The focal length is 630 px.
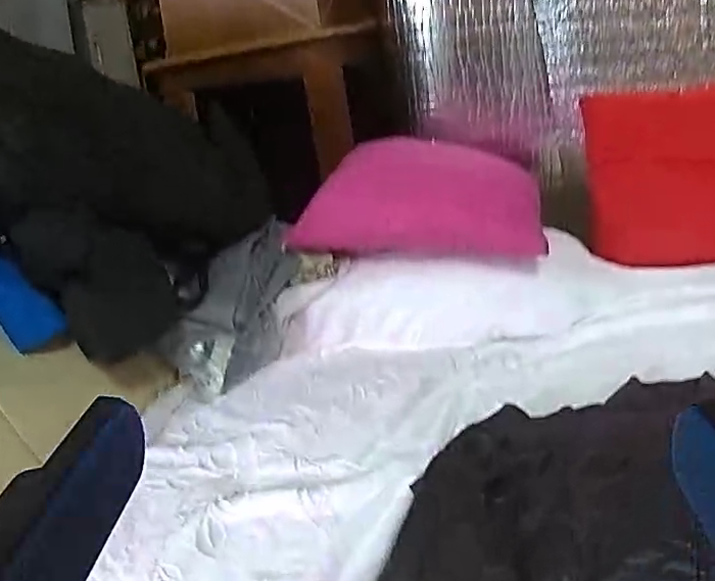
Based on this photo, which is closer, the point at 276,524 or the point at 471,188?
the point at 276,524

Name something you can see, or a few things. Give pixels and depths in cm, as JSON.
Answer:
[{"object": "dark garment", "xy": [569, 530], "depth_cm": 44.7}, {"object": "red pillow", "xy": [688, 174], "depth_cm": 98.4}, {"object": "white bed cover", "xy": [303, 439], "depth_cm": 68.9}, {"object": "silver foil panel", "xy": [663, 10], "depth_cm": 98.0}, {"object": "pink pillow", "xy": [423, 198], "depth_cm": 88.9}]

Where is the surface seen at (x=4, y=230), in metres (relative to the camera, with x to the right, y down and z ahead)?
(-0.410, -0.059, 0.642)

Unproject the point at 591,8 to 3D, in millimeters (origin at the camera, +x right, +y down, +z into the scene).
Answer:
(437, -522, 1028)

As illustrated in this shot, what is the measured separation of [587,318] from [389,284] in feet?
0.94

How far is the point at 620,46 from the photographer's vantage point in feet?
3.42

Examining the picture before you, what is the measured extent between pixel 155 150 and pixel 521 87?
0.72m

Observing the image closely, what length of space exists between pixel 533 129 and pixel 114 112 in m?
0.79

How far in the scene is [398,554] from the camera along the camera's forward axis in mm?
448

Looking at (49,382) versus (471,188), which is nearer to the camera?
(49,382)

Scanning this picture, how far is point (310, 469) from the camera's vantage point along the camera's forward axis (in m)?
0.63

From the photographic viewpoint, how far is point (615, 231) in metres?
1.00

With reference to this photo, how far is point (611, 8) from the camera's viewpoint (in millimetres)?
1014

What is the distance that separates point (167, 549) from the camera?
1.823ft

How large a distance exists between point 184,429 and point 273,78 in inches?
25.83

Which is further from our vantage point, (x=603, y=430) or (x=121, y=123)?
(x=121, y=123)

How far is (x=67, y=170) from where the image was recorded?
66.6 cm

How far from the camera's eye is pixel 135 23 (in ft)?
14.04
